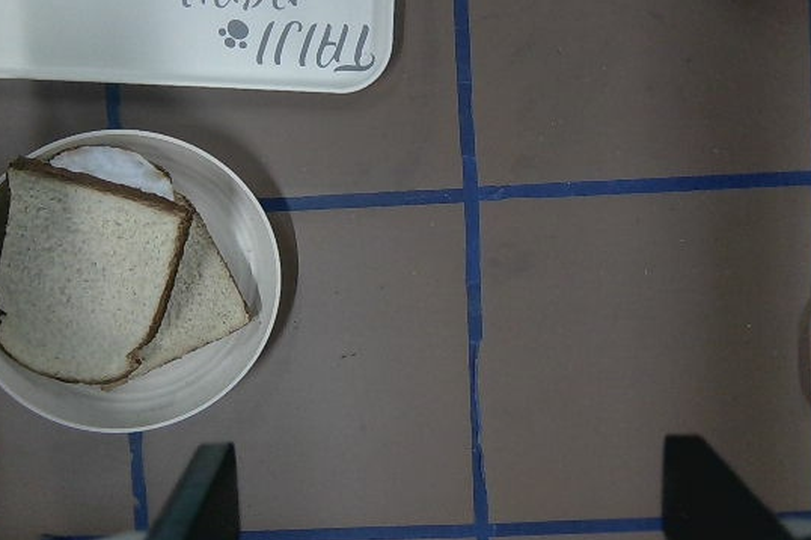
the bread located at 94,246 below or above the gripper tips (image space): Above.
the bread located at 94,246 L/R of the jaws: Left.
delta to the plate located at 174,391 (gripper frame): Left: 16.2 cm; down: 10.5 cm; forward: 30.5 cm.
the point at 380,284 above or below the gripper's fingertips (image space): Above.
